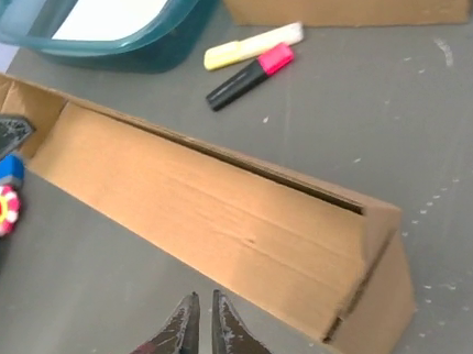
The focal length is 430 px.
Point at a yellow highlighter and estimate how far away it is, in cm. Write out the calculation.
Position in the image: (234, 52)
Edges: (204, 61), (302, 30)
Size in pixels = sqrt((302 - 204)^2 + (61 - 30)^2) = 103 px
Actual size ≈ 11.8 cm
Depth = focal length * actual size / size in pixels = 430 * 11.8 / 103 = 49.3 cm
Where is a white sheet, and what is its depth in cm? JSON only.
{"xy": [118, 6], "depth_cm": 58.4}
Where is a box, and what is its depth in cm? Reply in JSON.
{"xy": [256, 0], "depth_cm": 48.0}
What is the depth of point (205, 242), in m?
0.227
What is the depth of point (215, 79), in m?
0.517
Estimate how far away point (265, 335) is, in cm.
38.7
